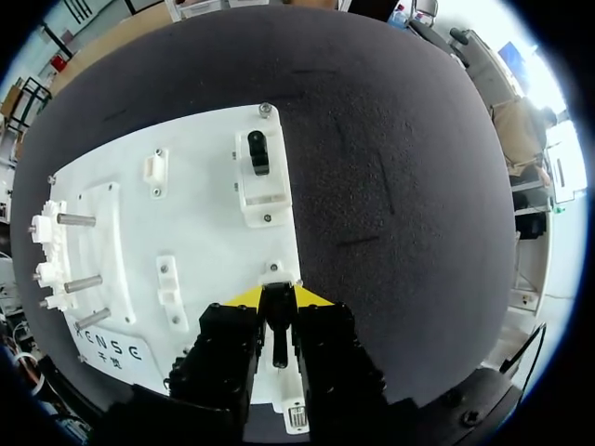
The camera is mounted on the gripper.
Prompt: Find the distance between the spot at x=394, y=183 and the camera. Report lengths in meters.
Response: Looking through the camera, the spot at x=394, y=183 is about 0.148 m away.

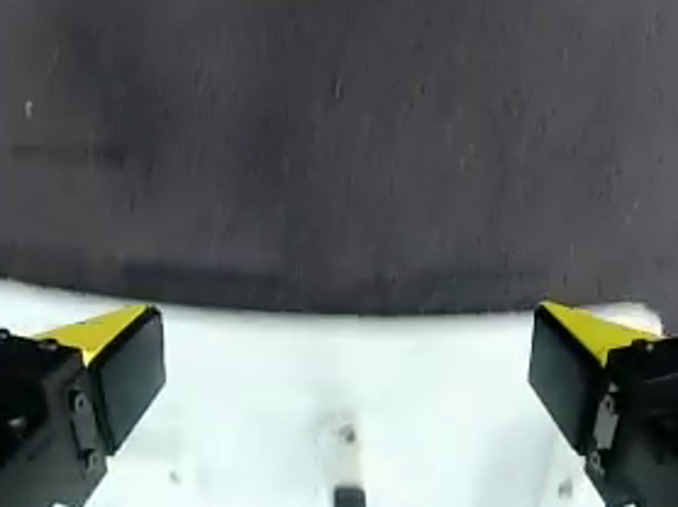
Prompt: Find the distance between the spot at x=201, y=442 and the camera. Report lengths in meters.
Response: Looking through the camera, the spot at x=201, y=442 is about 0.140 m away.

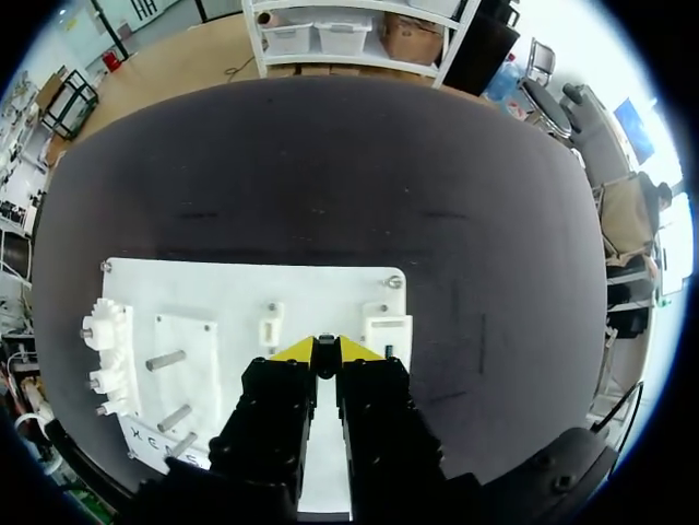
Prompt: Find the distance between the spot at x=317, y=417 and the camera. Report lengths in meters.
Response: Looking through the camera, the spot at x=317, y=417 is about 0.142 m away.

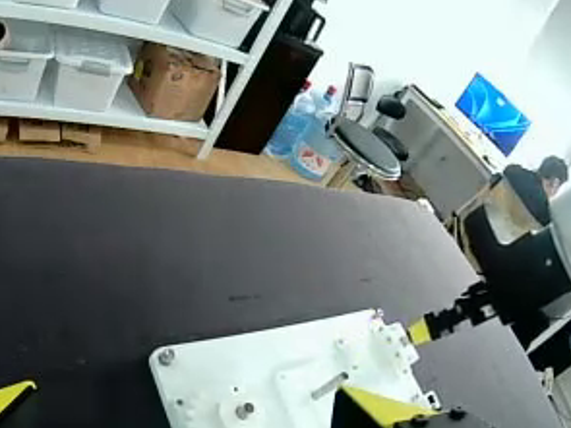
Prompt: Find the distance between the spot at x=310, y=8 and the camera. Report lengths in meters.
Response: Looking through the camera, the spot at x=310, y=8 is about 1.678 m away.

